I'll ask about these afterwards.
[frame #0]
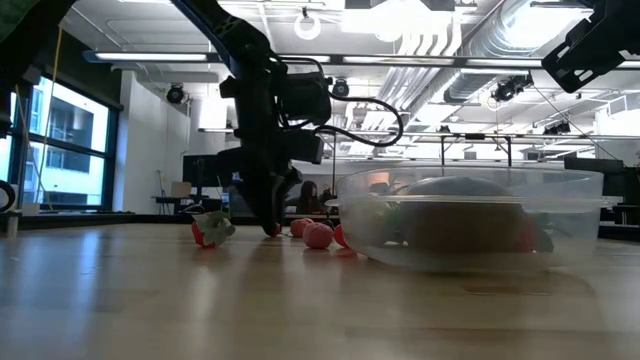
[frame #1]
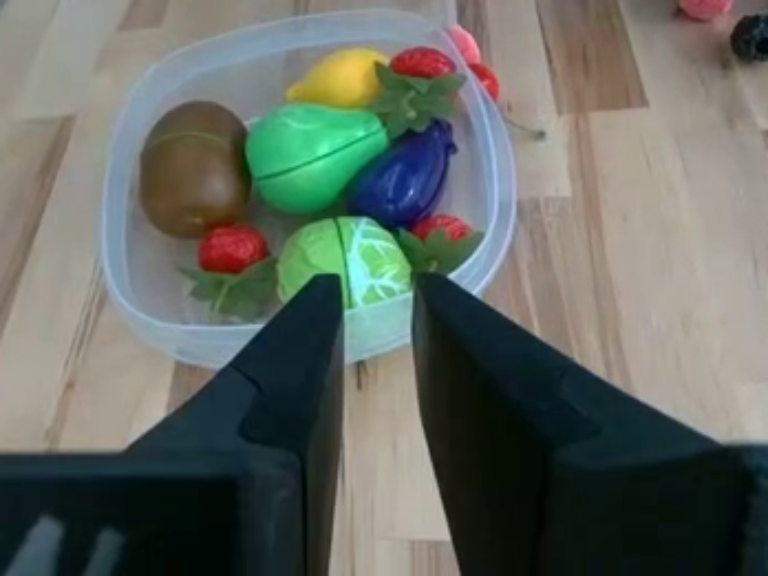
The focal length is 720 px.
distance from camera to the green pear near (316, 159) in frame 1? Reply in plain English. Close to 29.1 centimetres.
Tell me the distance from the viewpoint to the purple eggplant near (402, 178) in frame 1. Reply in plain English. 28.6 centimetres from the camera.
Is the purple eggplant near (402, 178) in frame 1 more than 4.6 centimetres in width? No
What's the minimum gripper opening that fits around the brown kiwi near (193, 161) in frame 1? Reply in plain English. Around 4.6 centimetres across.
